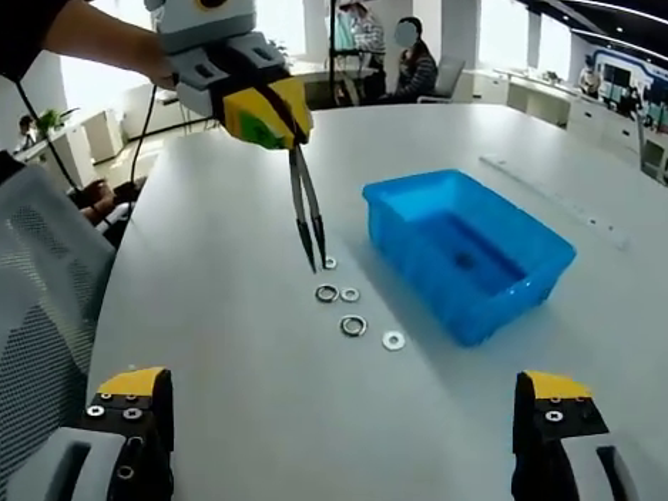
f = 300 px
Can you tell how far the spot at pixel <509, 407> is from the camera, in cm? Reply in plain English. The z-distance from the camera to the spot at pixel <509, 407> is 14.8 cm.
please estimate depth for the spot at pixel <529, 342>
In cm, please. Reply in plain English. Measured from the camera, the spot at pixel <529, 342> is 18.5 cm away.
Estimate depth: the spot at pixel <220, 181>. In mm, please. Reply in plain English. The distance from the camera to the spot at pixel <220, 181> is 424 mm.
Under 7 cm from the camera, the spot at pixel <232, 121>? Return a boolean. false
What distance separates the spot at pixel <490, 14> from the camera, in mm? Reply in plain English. In camera coordinates, the spot at pixel <490, 14> has a depth of 3275 mm.
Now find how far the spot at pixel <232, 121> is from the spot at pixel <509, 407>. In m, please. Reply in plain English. The distance from the spot at pixel <509, 407> to the spot at pixel <232, 121> is 0.243 m.
